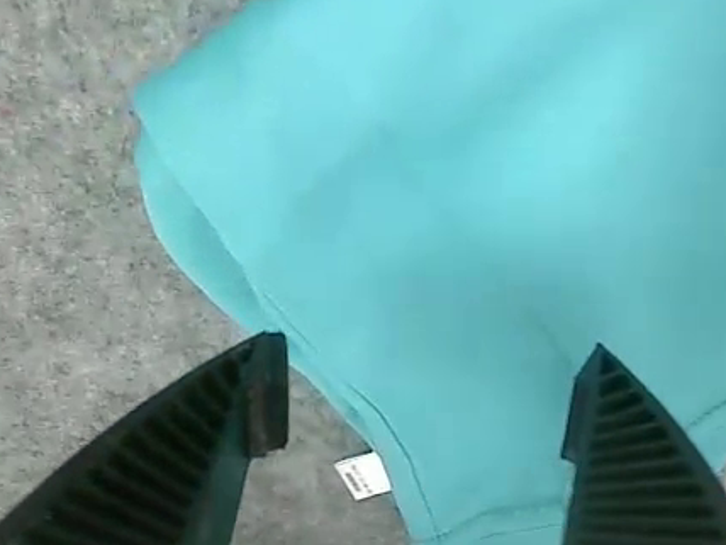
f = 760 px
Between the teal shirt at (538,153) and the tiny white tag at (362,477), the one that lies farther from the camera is the tiny white tag.
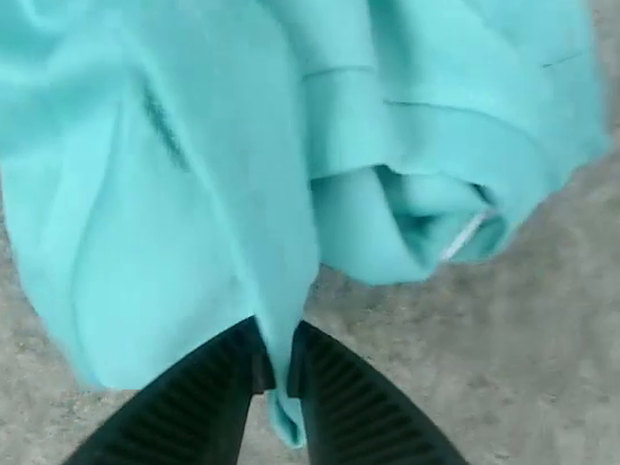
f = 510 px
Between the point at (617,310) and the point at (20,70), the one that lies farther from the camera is the point at (617,310).
